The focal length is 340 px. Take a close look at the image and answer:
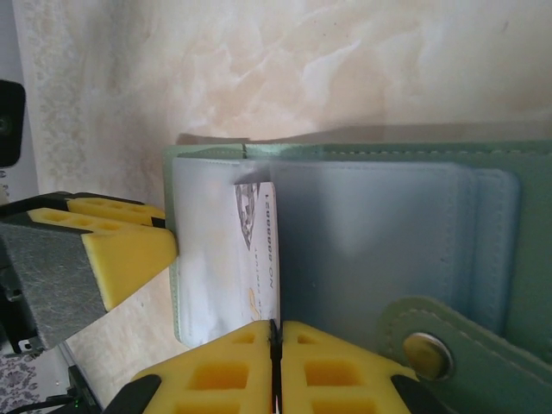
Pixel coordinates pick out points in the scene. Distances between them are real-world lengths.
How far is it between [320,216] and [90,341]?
0.41 m

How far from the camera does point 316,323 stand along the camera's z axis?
100 mm

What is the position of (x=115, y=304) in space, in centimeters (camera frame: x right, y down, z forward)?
(-6.9, 4.0, 14.4)

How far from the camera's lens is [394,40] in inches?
3.30

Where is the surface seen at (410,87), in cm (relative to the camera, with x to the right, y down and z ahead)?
(3.3, -3.0, 8.2)

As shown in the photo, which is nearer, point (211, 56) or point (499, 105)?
point (499, 105)

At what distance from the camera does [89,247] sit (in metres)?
0.14

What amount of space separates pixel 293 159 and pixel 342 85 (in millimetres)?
27

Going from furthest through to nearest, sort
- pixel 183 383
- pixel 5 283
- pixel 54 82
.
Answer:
pixel 54 82 > pixel 5 283 > pixel 183 383

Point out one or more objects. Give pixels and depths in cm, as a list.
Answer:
- metal button (426, 354): 6.4 cm
- card holder (517, 172): 6.1 cm
- white credit card (258, 250): 10.3 cm

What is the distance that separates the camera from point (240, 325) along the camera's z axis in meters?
0.13

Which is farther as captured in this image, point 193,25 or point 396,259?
point 193,25

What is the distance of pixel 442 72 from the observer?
77mm

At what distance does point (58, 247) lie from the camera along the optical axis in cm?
13.5

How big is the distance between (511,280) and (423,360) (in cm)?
2.2

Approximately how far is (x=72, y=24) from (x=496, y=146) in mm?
350

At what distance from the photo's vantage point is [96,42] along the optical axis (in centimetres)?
25.1

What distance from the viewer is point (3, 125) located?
164mm
